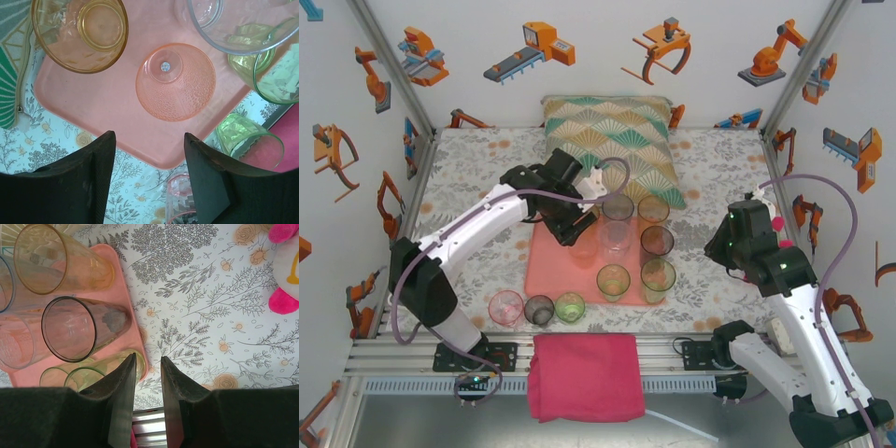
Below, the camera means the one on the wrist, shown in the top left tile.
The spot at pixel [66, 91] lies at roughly 27.8 cm from the camera.
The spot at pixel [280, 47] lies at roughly 25.2 cm from the camera.
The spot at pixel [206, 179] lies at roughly 8.8 cm from the camera.
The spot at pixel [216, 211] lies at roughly 7.6 cm from the camera.
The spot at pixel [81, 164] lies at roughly 8.0 cm from the camera.
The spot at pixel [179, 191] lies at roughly 32.9 cm from the camera.
